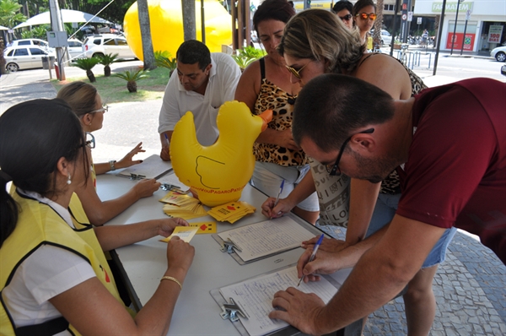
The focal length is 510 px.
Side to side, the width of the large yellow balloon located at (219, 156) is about thirty-three centimetres.
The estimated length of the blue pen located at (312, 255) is fifteen centimetres.
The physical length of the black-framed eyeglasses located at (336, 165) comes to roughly thirteen centimetres.
